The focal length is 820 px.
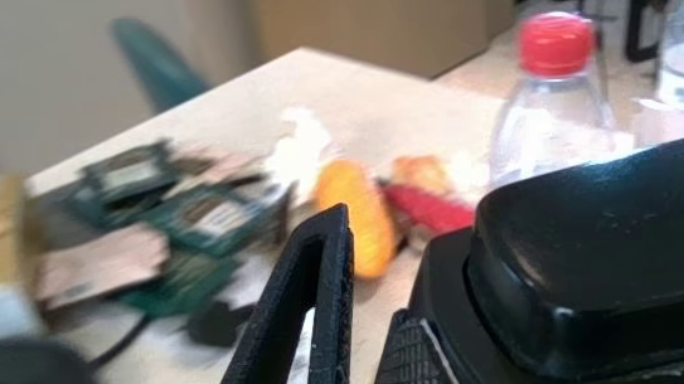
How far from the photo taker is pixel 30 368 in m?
0.517

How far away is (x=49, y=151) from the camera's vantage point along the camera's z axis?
207.1 cm

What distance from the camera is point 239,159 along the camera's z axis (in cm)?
73.7

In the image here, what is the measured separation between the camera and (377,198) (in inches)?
24.16

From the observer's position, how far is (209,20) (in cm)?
232.5

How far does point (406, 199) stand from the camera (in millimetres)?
626

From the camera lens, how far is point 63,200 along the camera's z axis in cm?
72.3

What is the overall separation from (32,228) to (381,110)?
1.194 feet

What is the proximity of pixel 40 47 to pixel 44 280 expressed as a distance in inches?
60.97

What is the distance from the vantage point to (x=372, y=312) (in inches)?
21.83

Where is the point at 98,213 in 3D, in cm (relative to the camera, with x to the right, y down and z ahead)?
(-19.8, 1.9, 68.5)

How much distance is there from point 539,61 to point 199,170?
1.301 ft

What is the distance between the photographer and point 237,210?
2.133ft

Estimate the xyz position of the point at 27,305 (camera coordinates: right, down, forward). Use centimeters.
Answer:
(-20.6, 7.5, 54.4)

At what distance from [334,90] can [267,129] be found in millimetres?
105

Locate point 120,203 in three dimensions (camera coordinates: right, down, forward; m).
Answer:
(-0.183, 0.011, 0.695)
